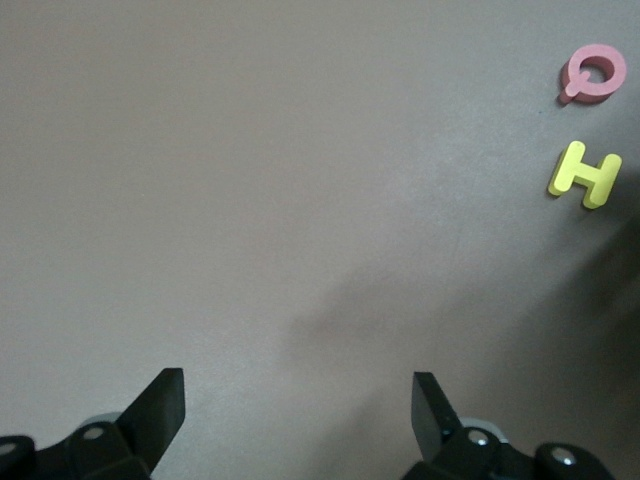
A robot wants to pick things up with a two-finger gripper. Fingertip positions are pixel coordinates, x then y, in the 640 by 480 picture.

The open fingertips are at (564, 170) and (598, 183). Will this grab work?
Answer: No

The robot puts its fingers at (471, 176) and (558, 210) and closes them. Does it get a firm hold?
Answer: No

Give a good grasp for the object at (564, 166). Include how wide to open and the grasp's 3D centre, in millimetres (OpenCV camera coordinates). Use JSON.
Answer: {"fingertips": [[537, 159], [627, 193]], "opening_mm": 52, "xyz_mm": [149, -39, 222]}

